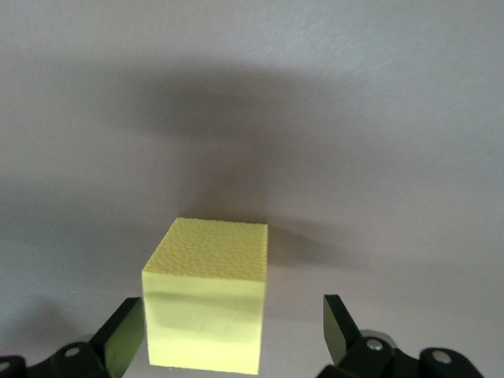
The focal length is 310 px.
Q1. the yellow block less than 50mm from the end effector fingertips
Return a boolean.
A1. True

